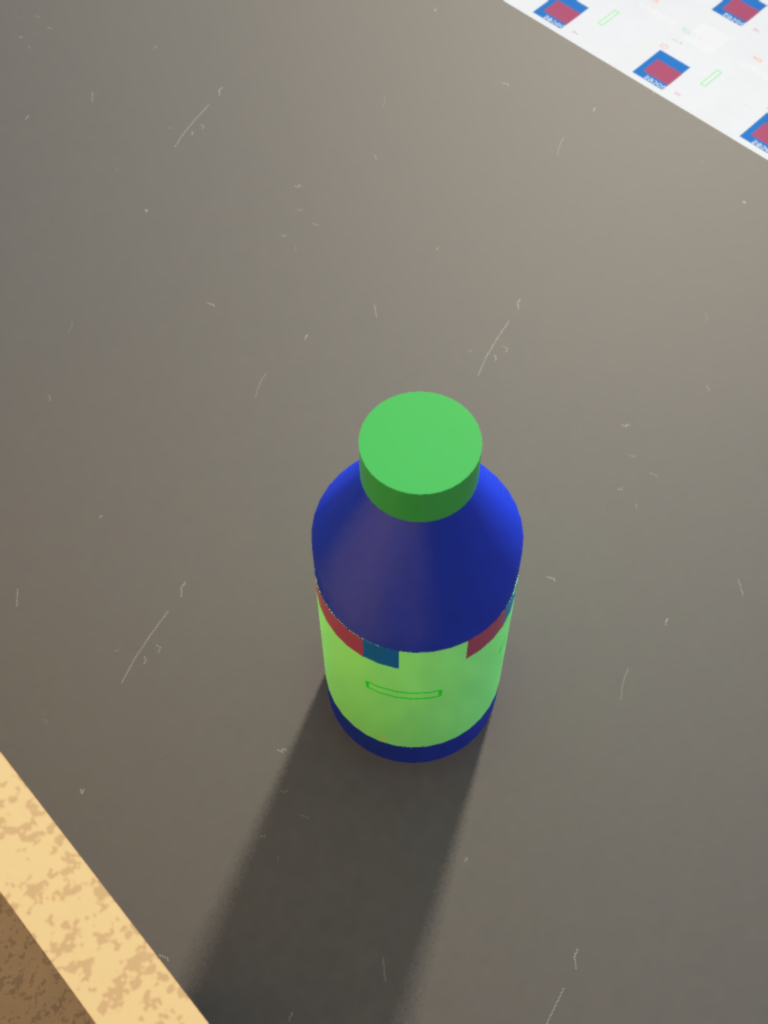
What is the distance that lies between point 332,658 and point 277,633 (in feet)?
0.216

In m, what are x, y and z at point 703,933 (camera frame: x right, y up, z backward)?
(0.098, -0.130, -0.391)

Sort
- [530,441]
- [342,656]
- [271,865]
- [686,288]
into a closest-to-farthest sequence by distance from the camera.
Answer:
[342,656] → [271,865] → [530,441] → [686,288]

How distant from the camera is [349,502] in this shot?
329mm

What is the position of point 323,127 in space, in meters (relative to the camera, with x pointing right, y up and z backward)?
(-0.027, 0.173, -0.572)

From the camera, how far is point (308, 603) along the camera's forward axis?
0.450 meters

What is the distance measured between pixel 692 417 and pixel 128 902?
0.886 feet

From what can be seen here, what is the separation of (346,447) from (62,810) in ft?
0.548

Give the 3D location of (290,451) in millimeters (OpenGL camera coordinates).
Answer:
(-35, 23, -483)

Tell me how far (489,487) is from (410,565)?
0.101 feet

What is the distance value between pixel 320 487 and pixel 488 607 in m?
0.151

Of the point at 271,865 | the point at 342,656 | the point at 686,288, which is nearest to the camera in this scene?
the point at 342,656

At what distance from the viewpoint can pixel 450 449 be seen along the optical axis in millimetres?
307

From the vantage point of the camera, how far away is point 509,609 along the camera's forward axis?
360mm

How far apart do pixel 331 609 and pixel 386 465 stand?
6.0cm

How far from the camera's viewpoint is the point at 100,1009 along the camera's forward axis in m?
0.173

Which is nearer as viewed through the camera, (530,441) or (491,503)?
(491,503)

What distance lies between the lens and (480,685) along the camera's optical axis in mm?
384

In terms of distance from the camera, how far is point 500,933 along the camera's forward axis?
392 millimetres

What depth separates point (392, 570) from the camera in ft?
1.063

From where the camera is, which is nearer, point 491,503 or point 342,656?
point 491,503

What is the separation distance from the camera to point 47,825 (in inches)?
7.32
